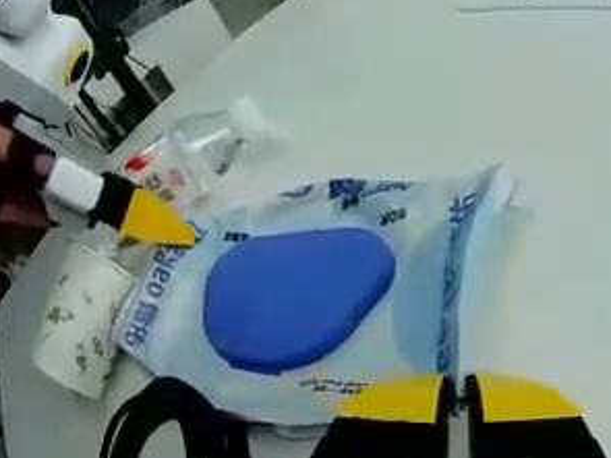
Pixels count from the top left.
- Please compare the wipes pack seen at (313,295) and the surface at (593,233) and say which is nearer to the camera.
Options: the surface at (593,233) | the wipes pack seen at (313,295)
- the surface at (593,233)
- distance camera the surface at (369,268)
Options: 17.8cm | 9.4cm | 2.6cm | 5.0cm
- 17.8cm
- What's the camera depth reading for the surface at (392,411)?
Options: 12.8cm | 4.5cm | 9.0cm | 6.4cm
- 9.0cm
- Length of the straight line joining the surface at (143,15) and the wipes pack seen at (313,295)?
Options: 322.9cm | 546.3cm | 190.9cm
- 546.3cm
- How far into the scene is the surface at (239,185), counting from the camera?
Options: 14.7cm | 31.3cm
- 31.3cm
